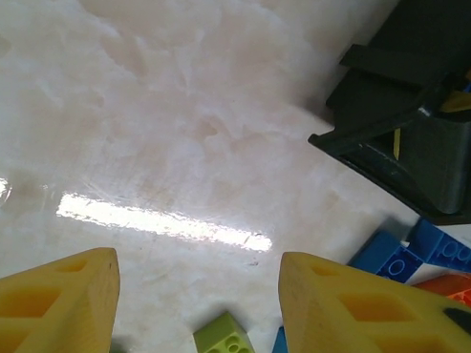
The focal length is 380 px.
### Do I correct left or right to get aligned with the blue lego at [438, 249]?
right

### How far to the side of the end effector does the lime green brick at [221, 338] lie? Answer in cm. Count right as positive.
1.5

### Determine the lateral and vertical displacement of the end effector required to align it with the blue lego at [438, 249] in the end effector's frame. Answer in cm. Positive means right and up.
(17.4, -12.5)

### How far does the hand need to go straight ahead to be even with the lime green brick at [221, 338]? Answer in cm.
10.3

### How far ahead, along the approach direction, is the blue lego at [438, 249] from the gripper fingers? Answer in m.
0.138

